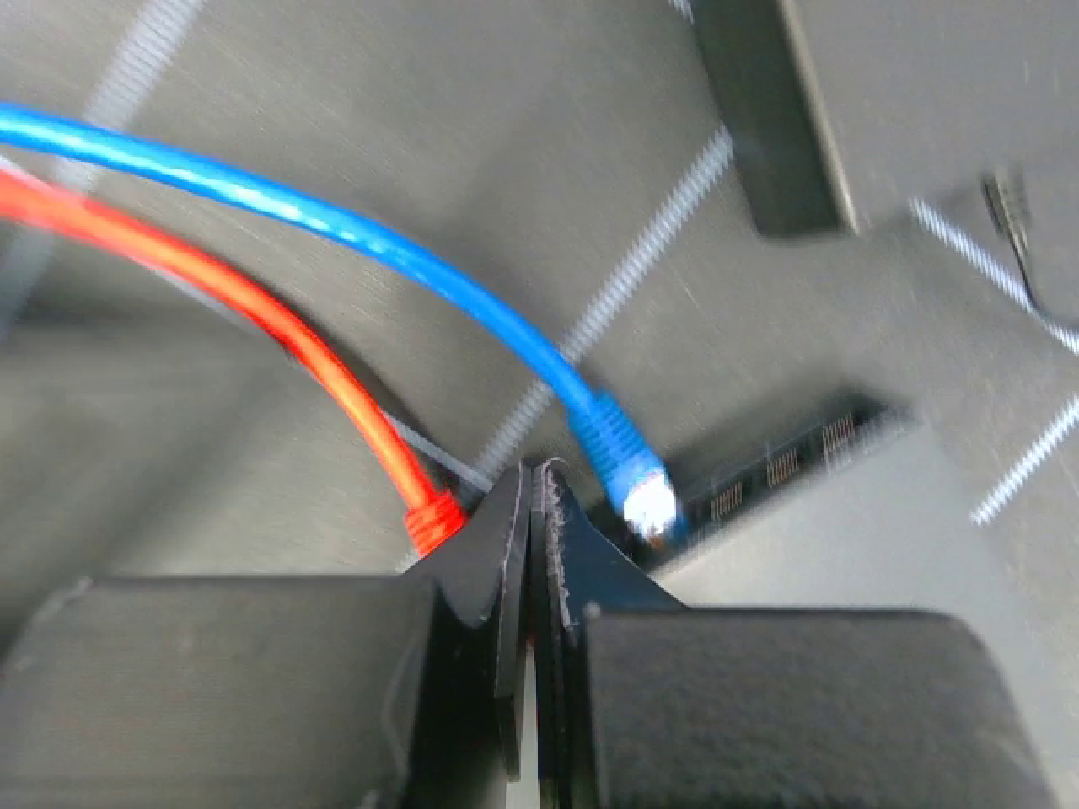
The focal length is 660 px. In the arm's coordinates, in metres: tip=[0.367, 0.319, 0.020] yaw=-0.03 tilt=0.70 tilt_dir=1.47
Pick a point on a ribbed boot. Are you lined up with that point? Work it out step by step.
Ribbed boot: pixel (430, 519)
Where the gripper would land if lowered vertically: (529, 483)
Gap right in the picture ≈ -0.021 m
Gap up in the picture ≈ -0.006 m
Picture right, in the arm's axes = (cos(yaw), sin(yaw)) = (cos(-0.03), sin(-0.03)) = (1.000, -0.030)
Picture up, in the arm's axes = (-sin(yaw), cos(yaw)) = (0.030, 1.000)
Move = gap right × picture right + gap up × picture up = -0.021 × (1.000, -0.030) + (-0.006) × (0.030, 1.000) = (-0.021, -0.005) m
New position = tip + move = (0.367, 0.319) + (-0.021, -0.005) = (0.346, 0.314) m
Distance to move = √((-0.021)² + (-0.005)²) = 0.022 m
Lined up (within 0.02 m)? 0.022 ≥ 0.02, so no
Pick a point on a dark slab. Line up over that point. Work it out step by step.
Dark slab: pixel (776, 118)
Where the gripper would land if lowered vertically: (529, 483)
Gap right in the picture ≈ 0.042 m
Gap up in the picture ≈ 0.074 m
Picture right, in the arm's axes = (cos(yaw), sin(yaw)) = (cos(-0.03), sin(-0.03)) = (1.000, -0.030)
Picture up, in the arm's axes = (-sin(yaw), cos(yaw)) = (0.030, 1.000)
Move = gap right × picture right + gap up × picture up = 0.042 × (1.000, -0.030) + 0.074 × (0.030, 1.000) = (0.044, 0.073) m
New position = tip + move = (0.367, 0.319) + (0.044, 0.073) = (0.411, 0.392) m
Distance to move = √(0.044² + 0.073²) = 0.085 m
Lined up before moving (within 0.02 m)? 0.085 ≥ 0.02, so no
